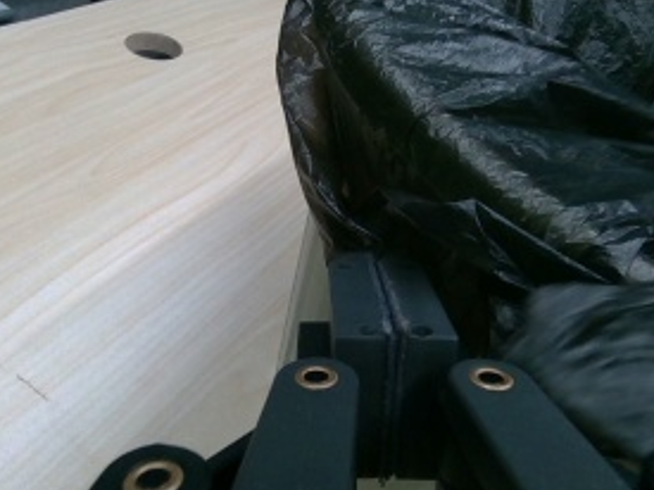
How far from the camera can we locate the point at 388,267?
0.113 metres

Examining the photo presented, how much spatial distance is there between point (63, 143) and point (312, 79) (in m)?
0.272

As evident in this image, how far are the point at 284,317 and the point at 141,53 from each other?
0.980ft

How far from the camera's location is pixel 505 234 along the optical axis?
0.108 meters

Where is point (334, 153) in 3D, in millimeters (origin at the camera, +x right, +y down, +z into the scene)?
(2, -26, 149)

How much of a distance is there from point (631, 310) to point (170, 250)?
26.7 centimetres

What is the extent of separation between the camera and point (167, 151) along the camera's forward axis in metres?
0.377

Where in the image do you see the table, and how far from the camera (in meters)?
(36,212), 0.308 meters

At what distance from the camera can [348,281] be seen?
3.98 inches

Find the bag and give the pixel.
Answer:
(557, 127)

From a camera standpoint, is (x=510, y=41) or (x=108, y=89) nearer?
(x=510, y=41)

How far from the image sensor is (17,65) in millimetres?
401

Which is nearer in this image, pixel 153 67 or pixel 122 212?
pixel 122 212

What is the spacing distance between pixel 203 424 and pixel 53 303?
0.103m

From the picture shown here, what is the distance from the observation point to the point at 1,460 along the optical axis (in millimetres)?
212

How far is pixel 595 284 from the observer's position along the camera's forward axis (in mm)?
101

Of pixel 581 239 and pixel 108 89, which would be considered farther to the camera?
pixel 108 89

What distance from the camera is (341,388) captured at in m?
0.068

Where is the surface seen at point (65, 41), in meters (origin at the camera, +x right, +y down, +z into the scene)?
(-0.222, -0.172, 0.440)
